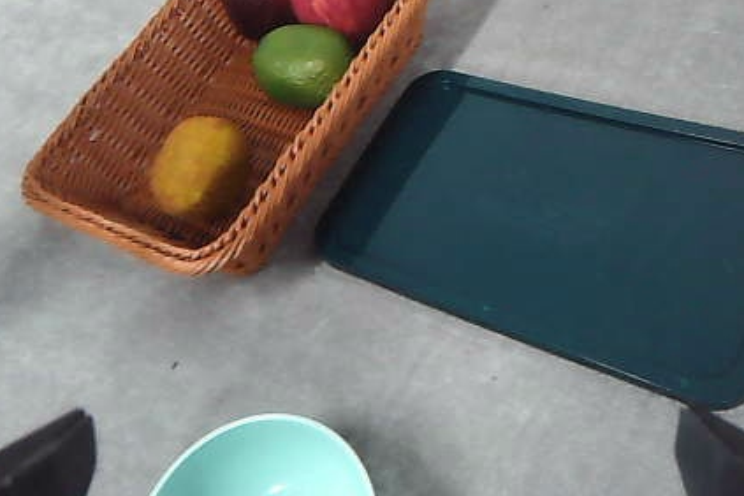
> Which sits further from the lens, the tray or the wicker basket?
the wicker basket
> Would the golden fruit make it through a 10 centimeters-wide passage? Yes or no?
yes
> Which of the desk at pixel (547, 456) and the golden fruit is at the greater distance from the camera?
the golden fruit
